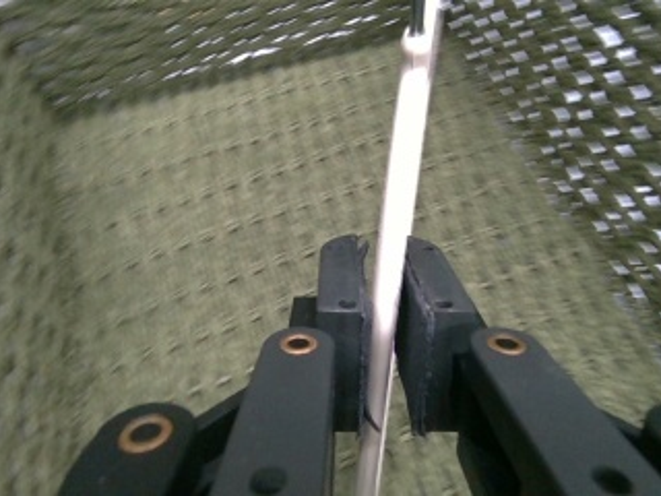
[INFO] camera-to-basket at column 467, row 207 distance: 23.8 cm
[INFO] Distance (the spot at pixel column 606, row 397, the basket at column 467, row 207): 10.8 cm
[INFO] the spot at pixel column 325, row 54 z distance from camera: 28.5 cm
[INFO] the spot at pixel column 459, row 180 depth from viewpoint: 24.5 cm
